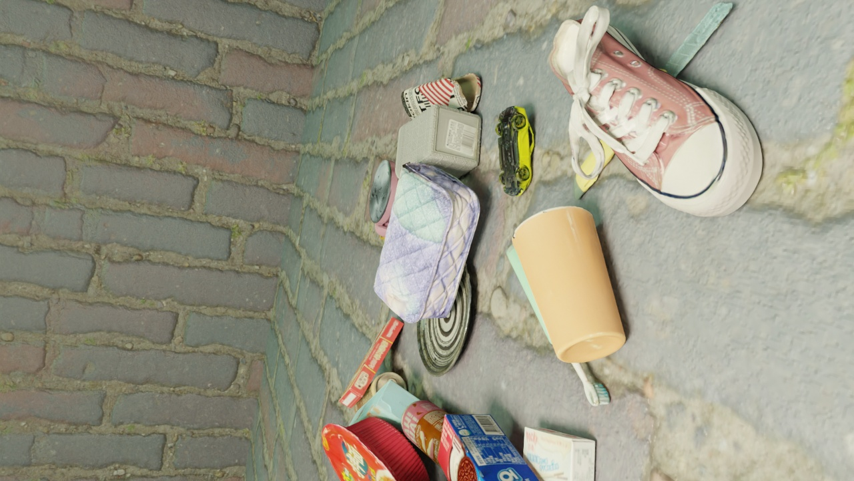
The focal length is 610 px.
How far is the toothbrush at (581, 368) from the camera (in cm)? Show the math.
Edge pixels: (506, 254), (604, 404)
Actual size across the view ≈ 17.8 cm
Apparent size = √((604 - 506)² + (404 - 254)²) = 179 px
Depth = focal length × actual size / apparent size = 610 × 17.8 / 179 = 60.7 cm
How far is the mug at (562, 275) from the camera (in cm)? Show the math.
Edge pixels: (547, 209), (591, 361)
Actual size across the view ≈ 14.1 cm
Apparent size = √((591 - 547)² + (361 - 209)²) = 158 px
Depth = focal length × actual size / apparent size = 610 × 14.1 / 158 = 54.4 cm
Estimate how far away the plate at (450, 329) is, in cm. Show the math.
Edge pixels: (465, 268), (432, 375)
Actual size across the view ≈ 15.6 cm
Apparent size = √((465 - 432)² + (375 - 268)²) = 112 px
Depth = focal length × actual size / apparent size = 610 × 15.6 / 112 = 85.0 cm
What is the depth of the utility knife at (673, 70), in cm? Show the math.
Edge pixels: (723, 2), (574, 190)
Actual size across the view ≈ 21.0 cm
Apparent size = √((723 - 574)² + (190 - 2)²) = 240 px
Depth = focal length × actual size / apparent size = 610 × 21.0 / 240 = 53.4 cm
